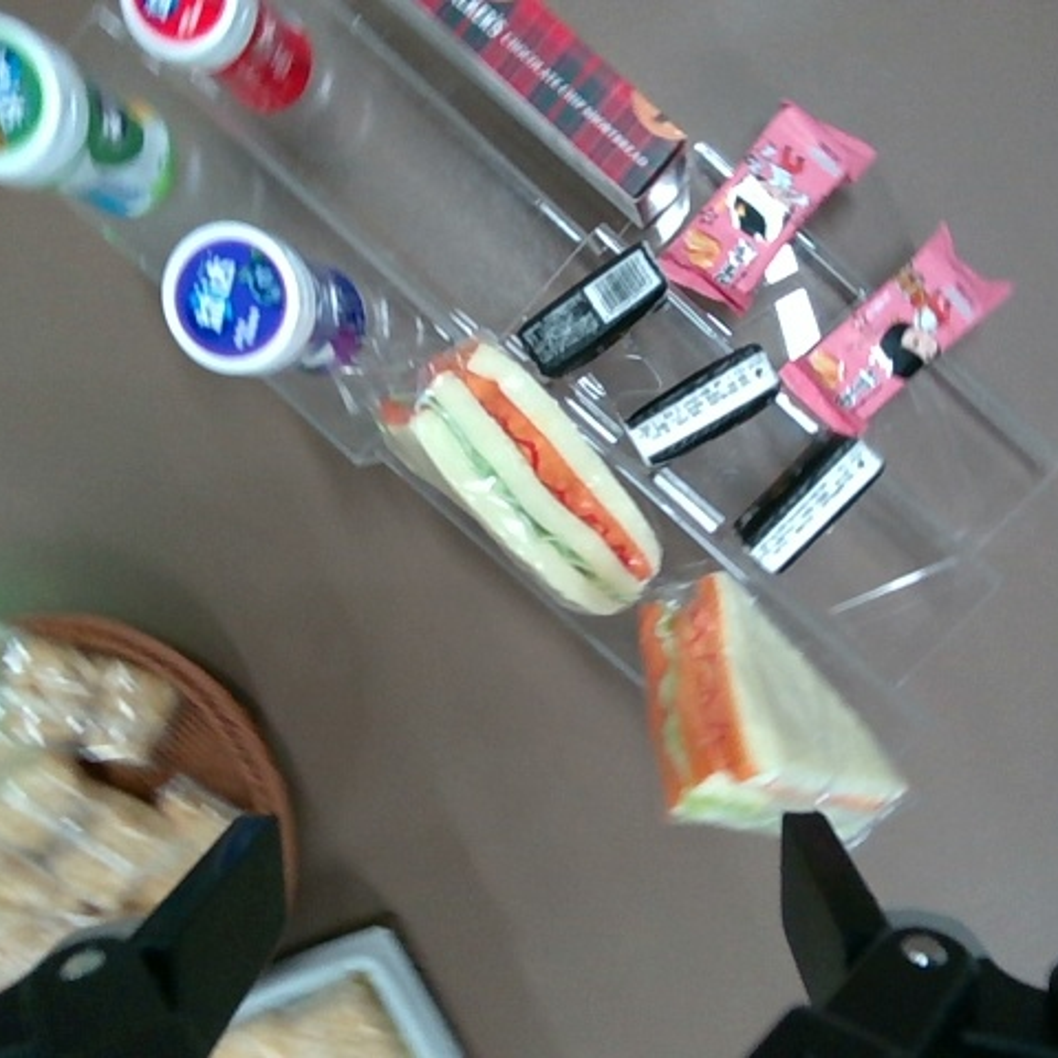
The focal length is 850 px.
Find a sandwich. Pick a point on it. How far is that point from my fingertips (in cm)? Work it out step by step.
Where the fingertips would meet: at (540, 822), depth ≈ 15.5 cm
Sandwich: at (483, 430), depth ≈ 30.9 cm
Forward = object depth - fingertip depth = 30.9 - 15.5 = 15.4 cm
Right of the fingertips ≈ -3.0 cm
Down from the fingertips ≈ -8.9 cm
Total distance = √(forward² + right² + down²) = √(15.4² + (-3.0)² + (-8.9)²) = 18.0 cm
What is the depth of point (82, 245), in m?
0.556
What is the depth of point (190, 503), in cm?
57.4
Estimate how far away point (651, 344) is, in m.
0.529
